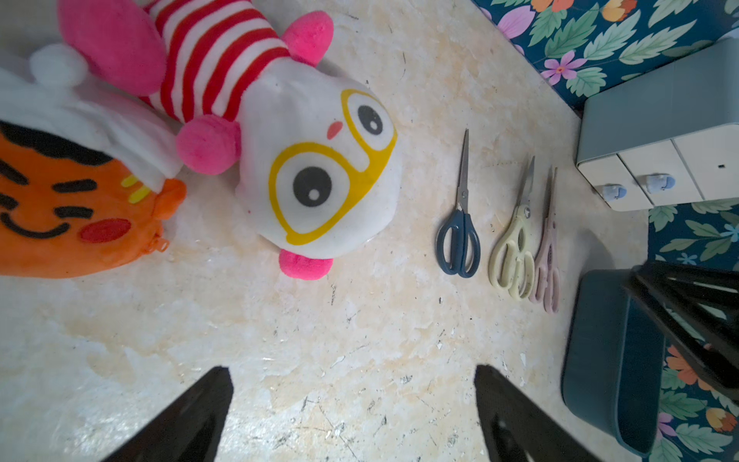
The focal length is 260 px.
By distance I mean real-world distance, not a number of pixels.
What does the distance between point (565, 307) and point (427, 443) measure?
312 millimetres

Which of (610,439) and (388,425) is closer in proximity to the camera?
(388,425)

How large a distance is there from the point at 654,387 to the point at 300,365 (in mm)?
572

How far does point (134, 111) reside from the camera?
131 millimetres

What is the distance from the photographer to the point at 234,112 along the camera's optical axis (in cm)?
14.6

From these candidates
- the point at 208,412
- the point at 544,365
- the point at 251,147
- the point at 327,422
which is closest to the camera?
the point at 208,412

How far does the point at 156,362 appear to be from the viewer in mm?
169

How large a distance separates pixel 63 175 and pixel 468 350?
1.174 feet

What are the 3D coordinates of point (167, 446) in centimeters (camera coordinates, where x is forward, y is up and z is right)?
(6.2, -4.8, -4.6)

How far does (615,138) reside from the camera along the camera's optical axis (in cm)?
40.8

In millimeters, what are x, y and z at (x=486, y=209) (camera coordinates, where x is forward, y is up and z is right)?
(334, 28, 167)

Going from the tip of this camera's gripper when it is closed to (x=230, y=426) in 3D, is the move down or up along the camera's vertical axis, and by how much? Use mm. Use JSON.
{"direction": "down", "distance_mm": 80}

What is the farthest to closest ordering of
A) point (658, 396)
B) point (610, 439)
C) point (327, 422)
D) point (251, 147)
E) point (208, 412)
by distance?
point (610, 439)
point (658, 396)
point (327, 422)
point (251, 147)
point (208, 412)

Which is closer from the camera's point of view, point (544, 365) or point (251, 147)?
point (251, 147)

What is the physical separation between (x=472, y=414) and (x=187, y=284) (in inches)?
12.79

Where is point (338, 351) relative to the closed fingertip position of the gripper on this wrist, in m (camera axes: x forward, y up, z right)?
(0.133, -0.047, -0.017)

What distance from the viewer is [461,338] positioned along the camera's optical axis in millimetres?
300

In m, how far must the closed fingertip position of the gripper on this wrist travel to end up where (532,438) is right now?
0.054

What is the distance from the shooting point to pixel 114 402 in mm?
158

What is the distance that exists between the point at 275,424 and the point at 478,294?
25.2 cm

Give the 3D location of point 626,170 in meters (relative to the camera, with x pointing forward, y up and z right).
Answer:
(0.419, 0.095, 0.438)

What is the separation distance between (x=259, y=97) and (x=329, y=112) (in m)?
0.038

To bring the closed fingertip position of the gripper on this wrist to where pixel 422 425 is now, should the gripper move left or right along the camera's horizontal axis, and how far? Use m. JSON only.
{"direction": "right", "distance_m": 0.067}

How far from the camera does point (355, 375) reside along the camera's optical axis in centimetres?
23.4

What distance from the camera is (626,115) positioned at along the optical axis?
40.8cm

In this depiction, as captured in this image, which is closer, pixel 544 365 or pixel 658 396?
pixel 544 365

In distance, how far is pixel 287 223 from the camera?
149mm
